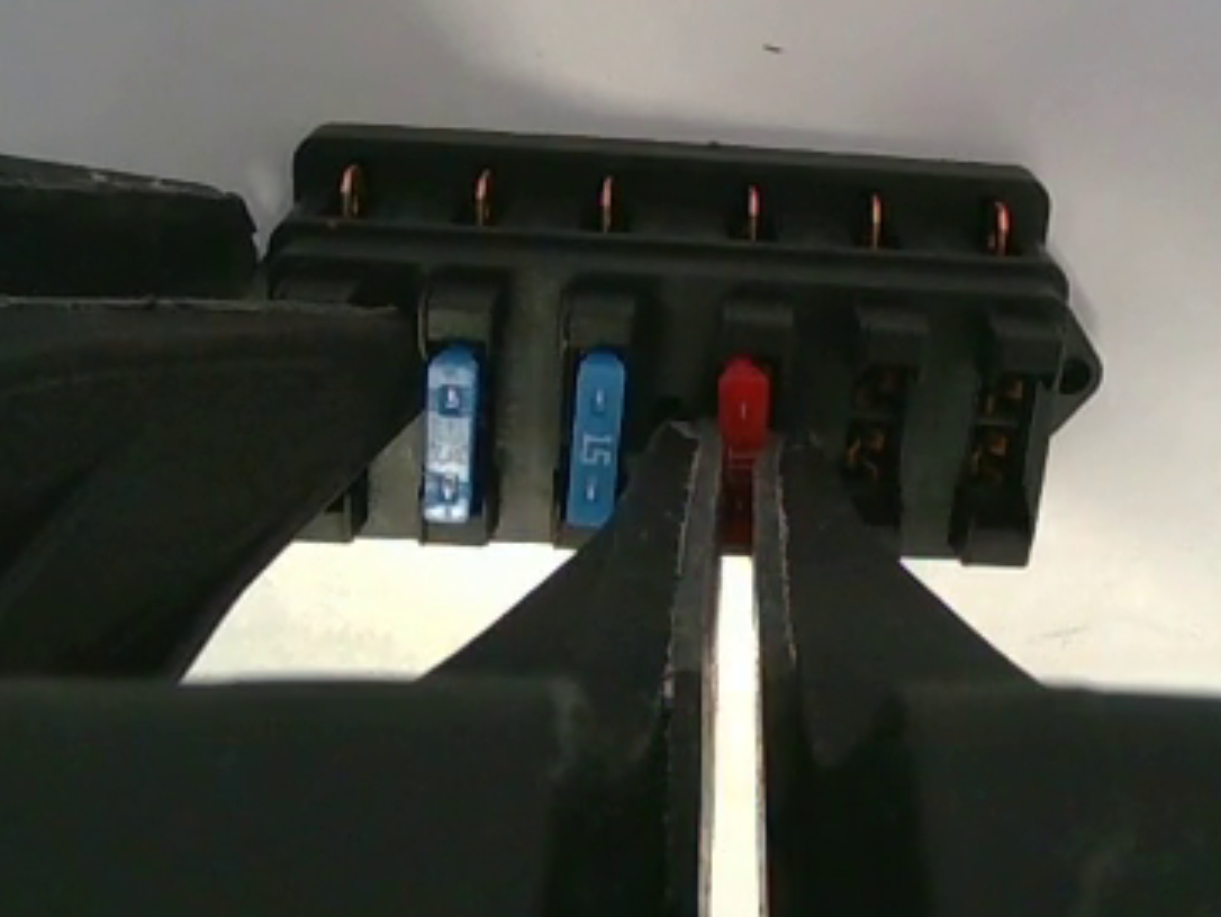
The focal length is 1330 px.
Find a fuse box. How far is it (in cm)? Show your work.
Location: (598, 288)
Endpoints: (420, 335), (1097, 362)
Size in pixels = sqrt((1097 - 420)^2 + (362 - 335)^2) = 678 px
True size ≈ 8.1 cm
Distance from the camera = focal length * true size / size in pixels = 1330 * 8.1 / 678 = 15.9 cm
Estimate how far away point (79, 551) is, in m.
0.107
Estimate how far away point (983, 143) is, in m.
0.172
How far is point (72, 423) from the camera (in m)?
0.102
